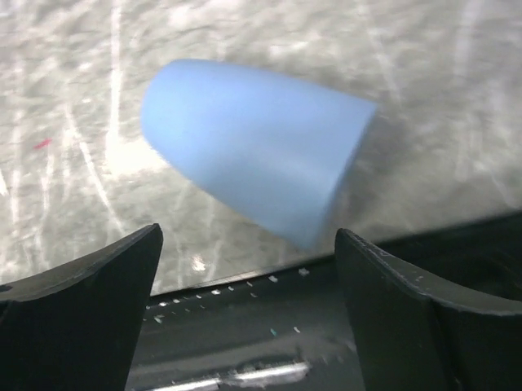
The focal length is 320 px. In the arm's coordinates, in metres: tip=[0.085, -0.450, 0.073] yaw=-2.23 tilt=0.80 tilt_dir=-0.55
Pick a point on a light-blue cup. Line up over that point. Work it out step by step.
Light-blue cup: at (267, 140)
Going straight down, the gripper lands at: (262, 217)
Gap right in the image ≈ 0.009 m
Gap up in the image ≈ 0.044 m
Image right, in the arm's axes = (cos(yaw), sin(yaw)) = (cos(-2.23), sin(-2.23)) = (-0.612, -0.790)
Image up, in the arm's axes = (-sin(yaw), cos(yaw)) = (0.790, -0.612)
Move = gap right × image right + gap up × image up = 0.009 × (-0.612, -0.790) + 0.044 × (0.790, -0.612) = (0.029, -0.034) m
New position = tip + move = (0.085, -0.450) + (0.029, -0.034) = (0.114, -0.484) m
Distance to move = √(0.029² + (-0.034)²) = 0.045 m
Lined up before moving (within 0.02 m)? 0.045 ≥ 0.02, so no
